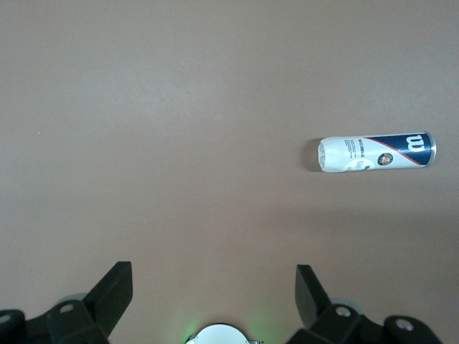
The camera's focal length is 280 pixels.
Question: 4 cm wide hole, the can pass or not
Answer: nope

